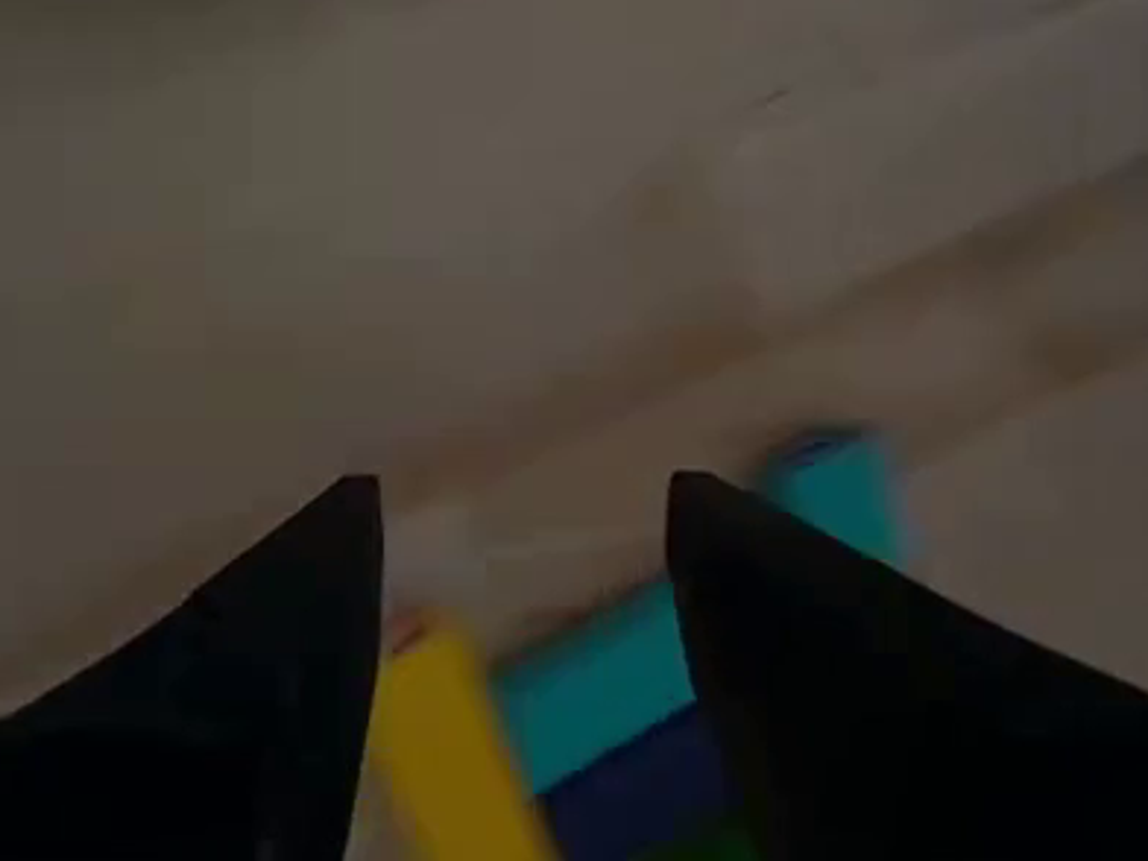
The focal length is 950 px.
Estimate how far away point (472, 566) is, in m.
0.207
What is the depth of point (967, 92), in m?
0.232
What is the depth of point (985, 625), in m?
0.069
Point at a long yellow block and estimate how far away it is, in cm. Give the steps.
Pixel: (434, 742)
Opposite edges: (385, 783), (503, 738)
Span in the image = sqrt((503 - 385)^2 + (783 - 738)^2) = 126 px
Real span: about 2.6 cm
Depth = focal length * real span / span in the image = 950 * 2.6 / 126 = 19.6 cm
